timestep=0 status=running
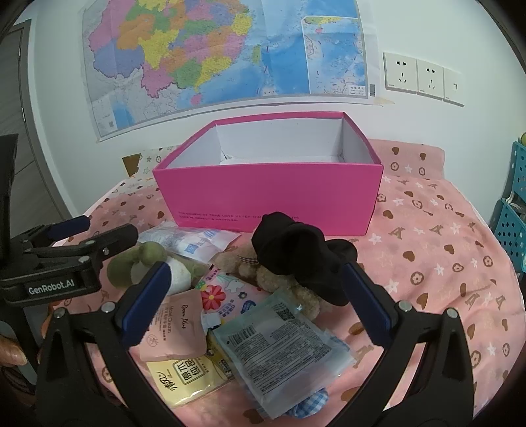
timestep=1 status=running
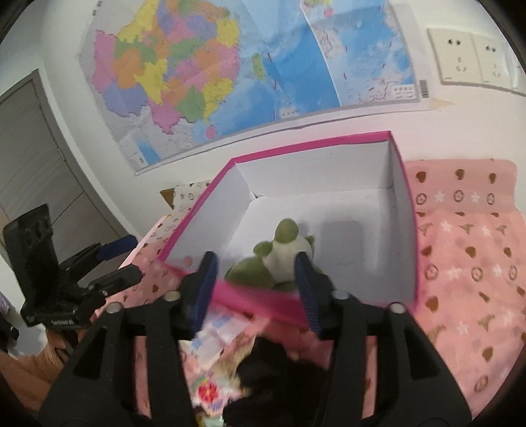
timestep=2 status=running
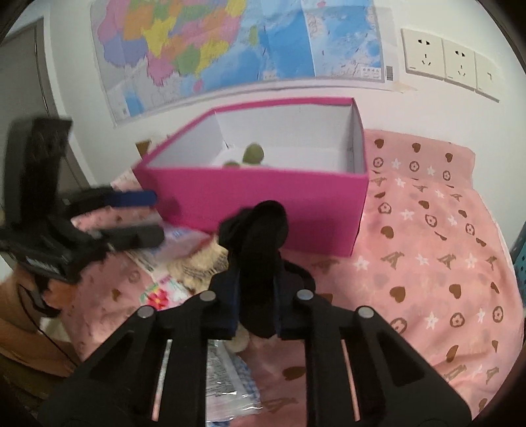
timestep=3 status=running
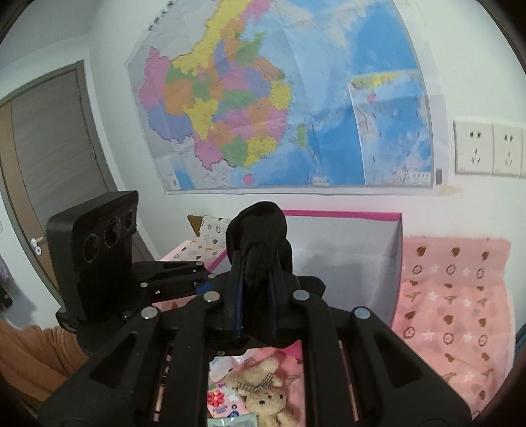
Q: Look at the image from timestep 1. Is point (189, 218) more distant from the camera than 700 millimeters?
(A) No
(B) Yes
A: (A)
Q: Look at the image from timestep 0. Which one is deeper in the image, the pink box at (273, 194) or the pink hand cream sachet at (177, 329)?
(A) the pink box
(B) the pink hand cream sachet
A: (A)
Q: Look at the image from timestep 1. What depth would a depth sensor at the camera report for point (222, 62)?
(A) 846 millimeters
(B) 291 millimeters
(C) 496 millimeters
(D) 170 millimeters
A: (B)
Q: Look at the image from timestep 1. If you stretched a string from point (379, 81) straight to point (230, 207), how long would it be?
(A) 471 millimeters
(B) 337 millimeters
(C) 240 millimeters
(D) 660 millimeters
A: (B)
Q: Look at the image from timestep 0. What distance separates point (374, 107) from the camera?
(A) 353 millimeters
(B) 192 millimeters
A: (A)
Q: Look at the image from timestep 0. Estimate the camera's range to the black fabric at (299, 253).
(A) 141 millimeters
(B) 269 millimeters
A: (A)
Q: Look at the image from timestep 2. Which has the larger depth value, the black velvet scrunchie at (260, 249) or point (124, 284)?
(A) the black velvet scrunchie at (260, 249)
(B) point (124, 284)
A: (B)
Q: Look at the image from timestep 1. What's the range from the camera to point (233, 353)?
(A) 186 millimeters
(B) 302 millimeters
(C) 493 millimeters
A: (A)
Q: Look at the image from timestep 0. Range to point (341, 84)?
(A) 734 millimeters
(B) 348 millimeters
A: (B)
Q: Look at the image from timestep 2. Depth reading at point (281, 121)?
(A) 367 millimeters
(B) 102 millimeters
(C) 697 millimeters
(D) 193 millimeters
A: (A)
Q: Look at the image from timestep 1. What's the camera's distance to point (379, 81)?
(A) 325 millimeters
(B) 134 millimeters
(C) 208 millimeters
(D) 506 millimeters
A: (C)
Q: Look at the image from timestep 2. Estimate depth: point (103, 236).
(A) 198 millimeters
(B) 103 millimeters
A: (B)
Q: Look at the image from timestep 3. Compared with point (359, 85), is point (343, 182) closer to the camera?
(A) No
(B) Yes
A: (A)
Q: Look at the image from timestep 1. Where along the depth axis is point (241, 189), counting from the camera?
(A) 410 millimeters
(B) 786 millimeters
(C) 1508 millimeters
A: (A)
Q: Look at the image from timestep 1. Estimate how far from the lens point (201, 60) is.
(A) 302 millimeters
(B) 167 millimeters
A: (A)
